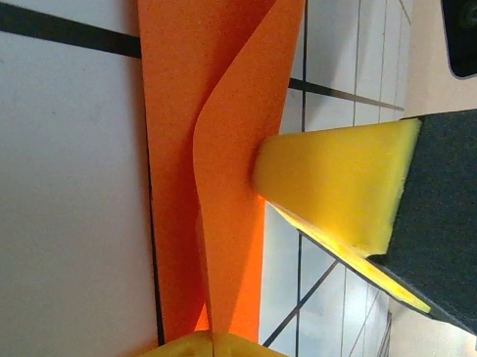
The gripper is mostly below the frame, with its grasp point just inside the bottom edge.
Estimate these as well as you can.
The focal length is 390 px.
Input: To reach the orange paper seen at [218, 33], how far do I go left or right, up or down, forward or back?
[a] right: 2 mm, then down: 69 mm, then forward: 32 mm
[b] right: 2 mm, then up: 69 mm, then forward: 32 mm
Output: [b]
